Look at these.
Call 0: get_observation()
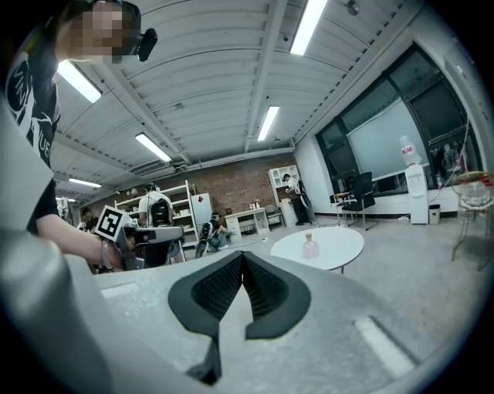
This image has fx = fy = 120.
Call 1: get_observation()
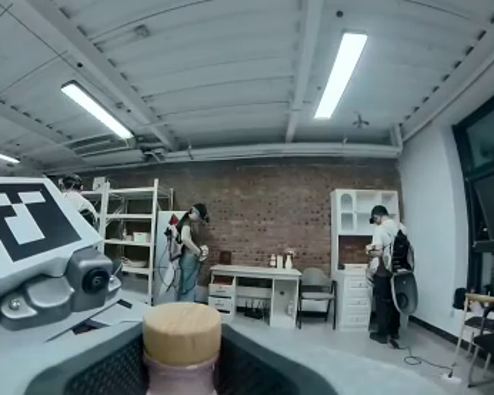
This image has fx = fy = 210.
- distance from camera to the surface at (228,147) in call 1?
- 3.25 meters
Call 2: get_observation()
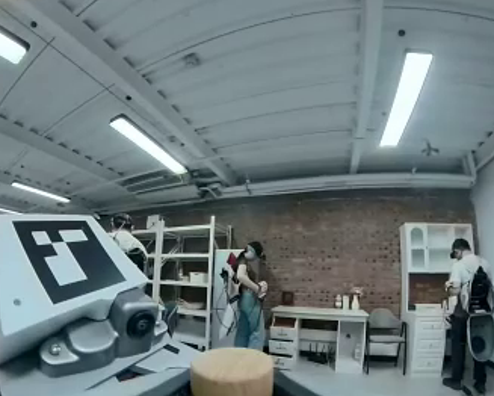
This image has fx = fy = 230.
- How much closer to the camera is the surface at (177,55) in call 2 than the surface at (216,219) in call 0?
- 0.89 meters
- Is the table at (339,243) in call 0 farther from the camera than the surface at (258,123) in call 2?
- nope
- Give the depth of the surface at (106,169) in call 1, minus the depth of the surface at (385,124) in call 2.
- 1.78 meters
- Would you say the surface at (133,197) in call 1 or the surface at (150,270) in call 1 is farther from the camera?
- the surface at (133,197) in call 1
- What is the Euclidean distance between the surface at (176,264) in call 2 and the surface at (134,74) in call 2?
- 2.80 meters
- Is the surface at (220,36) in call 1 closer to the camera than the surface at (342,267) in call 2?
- yep
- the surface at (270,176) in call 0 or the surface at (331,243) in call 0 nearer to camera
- the surface at (331,243) in call 0
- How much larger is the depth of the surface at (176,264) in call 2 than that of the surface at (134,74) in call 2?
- 1.71 meters
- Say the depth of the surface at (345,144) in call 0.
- 2.26 meters
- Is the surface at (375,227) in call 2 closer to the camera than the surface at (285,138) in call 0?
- yep
